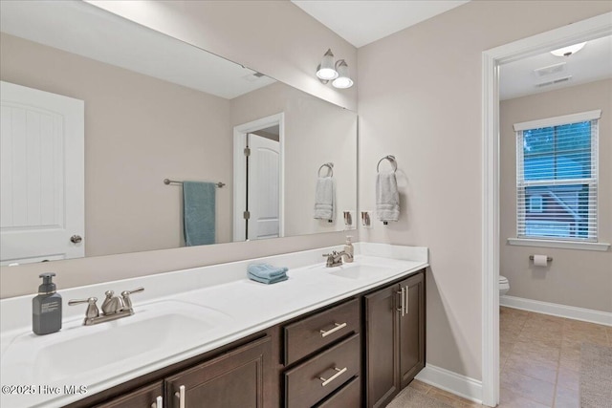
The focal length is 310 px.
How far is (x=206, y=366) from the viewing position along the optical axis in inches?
35.4

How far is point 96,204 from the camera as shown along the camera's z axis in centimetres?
121

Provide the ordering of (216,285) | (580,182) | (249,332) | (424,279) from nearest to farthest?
(249,332) → (216,285) → (424,279) → (580,182)

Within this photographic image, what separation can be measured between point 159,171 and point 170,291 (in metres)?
0.53

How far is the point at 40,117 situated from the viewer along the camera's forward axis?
1.09 m

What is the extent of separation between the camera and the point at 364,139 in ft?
8.21

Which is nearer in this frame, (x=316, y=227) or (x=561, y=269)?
(x=316, y=227)

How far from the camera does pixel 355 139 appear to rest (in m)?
2.52

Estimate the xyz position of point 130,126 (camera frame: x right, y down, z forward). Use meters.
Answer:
(-0.73, -0.32, 1.30)

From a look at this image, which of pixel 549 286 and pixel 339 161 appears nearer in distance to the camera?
pixel 339 161

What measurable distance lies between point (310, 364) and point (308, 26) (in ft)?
6.63

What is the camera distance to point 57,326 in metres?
1.00

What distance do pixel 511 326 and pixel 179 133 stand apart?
3503mm

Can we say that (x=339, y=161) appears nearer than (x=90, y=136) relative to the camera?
No

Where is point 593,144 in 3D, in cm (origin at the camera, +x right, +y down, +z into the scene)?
(297, -61, 324)

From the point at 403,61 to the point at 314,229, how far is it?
1391 millimetres

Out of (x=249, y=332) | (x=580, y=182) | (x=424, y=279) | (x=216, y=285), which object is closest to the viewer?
(x=249, y=332)

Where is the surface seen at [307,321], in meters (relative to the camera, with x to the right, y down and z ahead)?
(0.01, 0.47, 1.24)

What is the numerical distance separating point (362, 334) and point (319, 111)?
149cm

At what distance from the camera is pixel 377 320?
162 cm

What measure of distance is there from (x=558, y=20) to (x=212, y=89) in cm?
189

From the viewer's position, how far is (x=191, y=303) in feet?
4.16

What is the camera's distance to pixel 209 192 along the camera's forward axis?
1.58 meters
